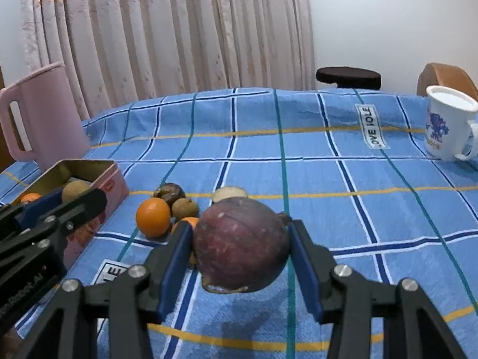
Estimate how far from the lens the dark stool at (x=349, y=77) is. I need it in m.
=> 1.723 meters
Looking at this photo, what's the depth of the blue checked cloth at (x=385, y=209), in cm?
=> 20.1 centimeters
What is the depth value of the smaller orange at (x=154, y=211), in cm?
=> 20.9 centimeters
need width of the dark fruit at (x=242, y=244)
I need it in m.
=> 0.043 meters
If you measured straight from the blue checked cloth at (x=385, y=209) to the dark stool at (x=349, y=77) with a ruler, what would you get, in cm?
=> 188.5 centimeters
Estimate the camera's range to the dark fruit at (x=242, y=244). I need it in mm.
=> 94 millimeters
